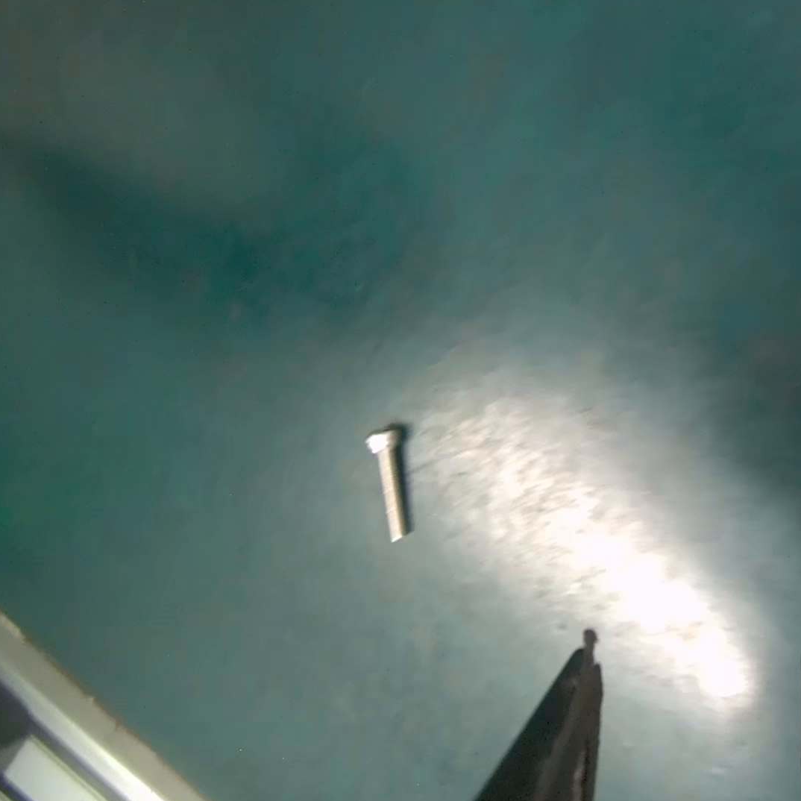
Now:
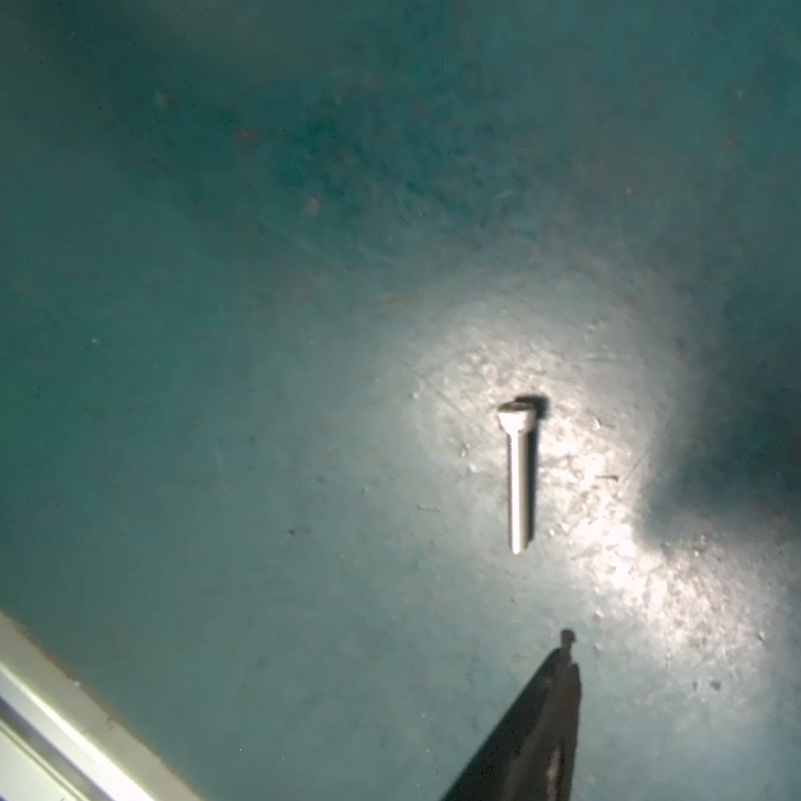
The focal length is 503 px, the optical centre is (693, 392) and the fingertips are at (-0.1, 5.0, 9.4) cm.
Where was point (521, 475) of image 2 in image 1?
[393, 480]
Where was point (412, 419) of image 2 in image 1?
[318, 452]
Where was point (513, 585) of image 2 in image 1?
[401, 568]
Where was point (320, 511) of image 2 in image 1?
[258, 529]
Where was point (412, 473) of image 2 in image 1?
[320, 491]
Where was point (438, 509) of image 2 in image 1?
[341, 516]
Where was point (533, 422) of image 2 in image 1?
[398, 440]
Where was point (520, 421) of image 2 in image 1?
[384, 439]
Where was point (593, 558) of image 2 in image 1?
[457, 538]
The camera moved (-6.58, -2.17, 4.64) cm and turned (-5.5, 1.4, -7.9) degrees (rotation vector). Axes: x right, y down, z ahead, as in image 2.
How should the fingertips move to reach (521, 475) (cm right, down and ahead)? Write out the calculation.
Match in image 1: (393, 480)
Lens distortion: small
Without the rotation = (393, 480) rotated by (5.5, -1.4, 7.9) degrees = (373, 389)
Shift in x = 373 - 521 = -148 px
Pixels from centre = 373 - 693 = -320 px
Depth = (focal length * move right - pixels from centre * move ahead) / shift = (503 * (-6.58) - (-320) * 4.64) / (-148) = (-3309.74 - (-1484.8)) / (-148) = -1824.94 / (-148) = 12.3 cm
Right of the camera: about -4.3 cm
Down from the camera: about 1.9 cm
Offset = (right, down, depth) - fingertips = (-4.3, 1.9, 12.3) - (-0.1, 5.0, 9.4) = (-4.2, -3.1, 2.9) cm
Would closing now pinch that exact spot? no
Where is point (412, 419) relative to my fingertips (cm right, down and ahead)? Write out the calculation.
Match in image 1: (318, 452)
Lens distortion: small
Without the rotation = (318, 452) rotated by (5.5, -1.4, 7.9) degrees = (298, 351)
Shift in x = 298 - 412 = -114 px
Pixels from centre = 298 - 693 = -395 px
Depth = (focal length * move right - pixels from centre * move ahead) / shift = (503 * (-6.58) - (-395) * 4.64) / (-114) = (-3309.74 - (-1832.8)) / (-114) = -1476.94 / (-114) = 13.0 cm
Right of the camera = (x - centre x) * depth / focal length = (412 - 693) * 13.0 / 503 = -7.3 cm
Down from the camera = (y - centre y) * depth / focal length = (419 - 392) * 13.0 / 503 = 0.7 cm
Offset = (right, down, depth) - fingertips = (-7.3, 0.7, 13.0) - (-0.1, 5.0, 9.4) = (-7.2, -4.3, 3.6) cm
Would closing now pinch that exact spot? no
